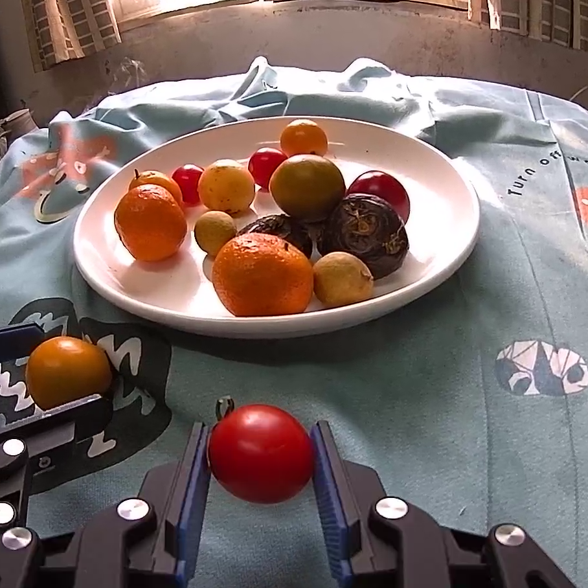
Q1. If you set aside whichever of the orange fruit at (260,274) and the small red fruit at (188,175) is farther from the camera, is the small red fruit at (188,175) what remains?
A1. No

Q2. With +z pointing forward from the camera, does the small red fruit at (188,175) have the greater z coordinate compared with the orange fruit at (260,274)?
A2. Yes

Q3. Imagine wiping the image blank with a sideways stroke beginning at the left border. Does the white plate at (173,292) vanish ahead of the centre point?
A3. Yes

